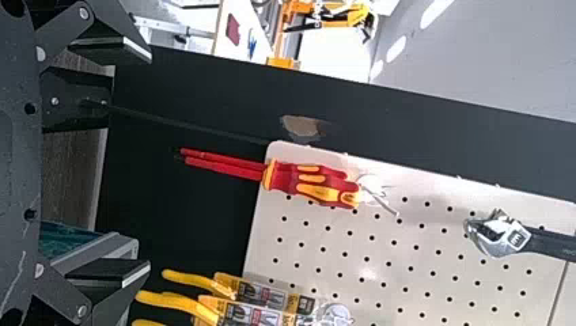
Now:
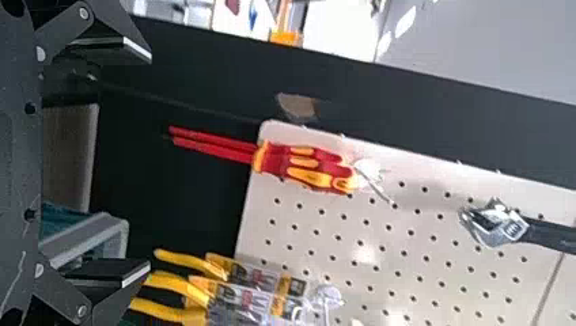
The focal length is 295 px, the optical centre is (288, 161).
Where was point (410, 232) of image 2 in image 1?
[416, 247]
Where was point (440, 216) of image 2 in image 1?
[444, 230]
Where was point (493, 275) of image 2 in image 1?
[500, 288]
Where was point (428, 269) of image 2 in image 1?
[435, 284]
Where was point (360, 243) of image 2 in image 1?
[367, 259]
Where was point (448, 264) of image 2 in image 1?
[455, 278]
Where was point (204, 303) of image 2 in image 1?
[213, 322]
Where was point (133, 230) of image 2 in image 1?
[142, 249]
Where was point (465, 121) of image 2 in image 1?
[462, 138]
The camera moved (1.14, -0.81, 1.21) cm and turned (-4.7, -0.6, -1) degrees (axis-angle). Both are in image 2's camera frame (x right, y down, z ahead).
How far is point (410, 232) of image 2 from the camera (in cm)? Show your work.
Same point in image 1: (416, 247)
Lens distortion: small
With the camera's turn undone = (416, 247) rotated by (4.7, 0.6, 1) degrees = (416, 224)
Shift in y = 224 − 232 = -8 px, too small to triangulate
Estimated depth ≈ 37.4 cm
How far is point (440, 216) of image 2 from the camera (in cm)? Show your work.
Same point in image 1: (444, 230)
Lens distortion: small
With the camera's turn undone = (444, 230) rotated by (4.7, 0.6, 1) degrees = (444, 208)
Shift in y = 208 − 216 = -8 px, too small to triangulate
Estimated depth ≈ 36.7 cm
